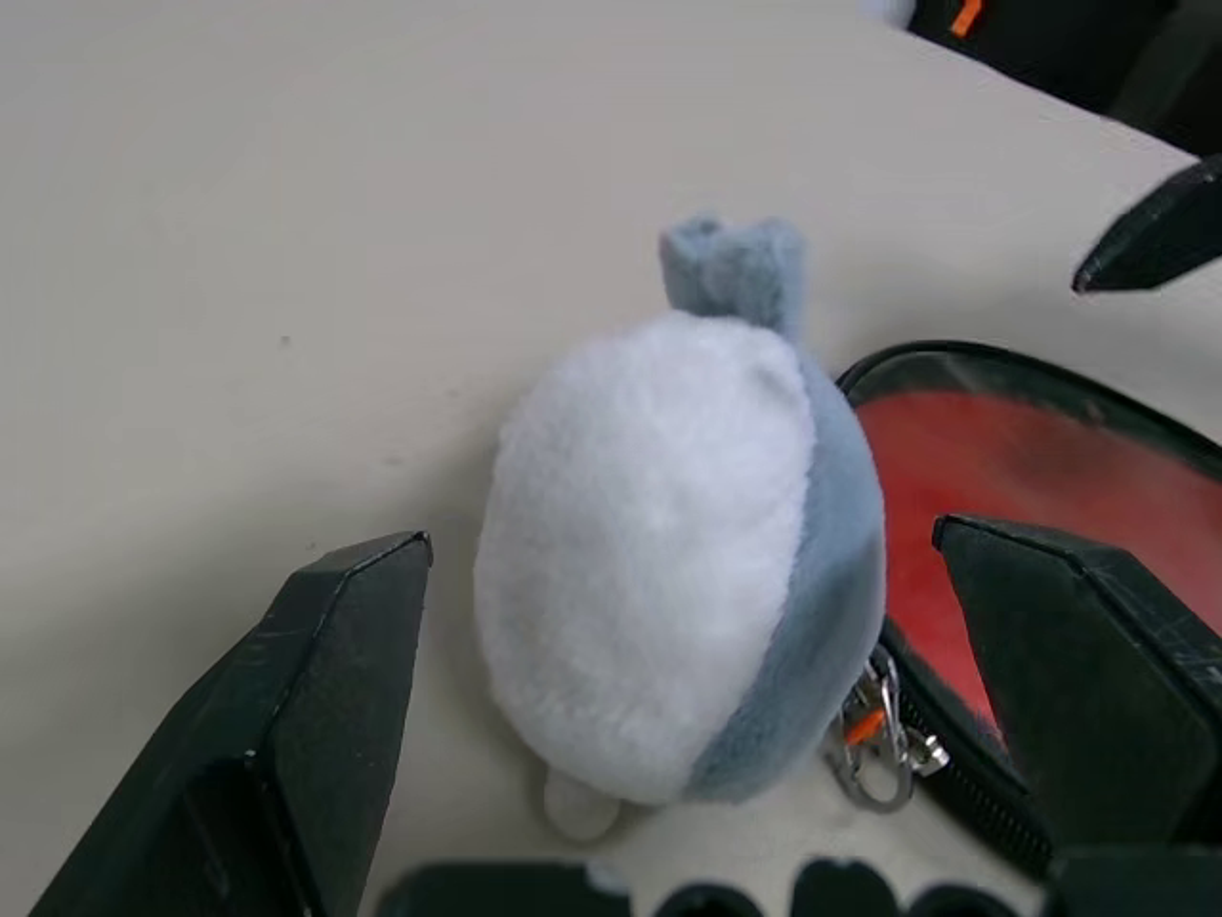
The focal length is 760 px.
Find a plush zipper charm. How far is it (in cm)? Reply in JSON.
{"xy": [678, 575], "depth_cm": 9.8}
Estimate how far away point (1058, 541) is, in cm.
8.3
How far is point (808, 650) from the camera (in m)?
0.104
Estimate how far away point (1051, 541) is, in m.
0.083
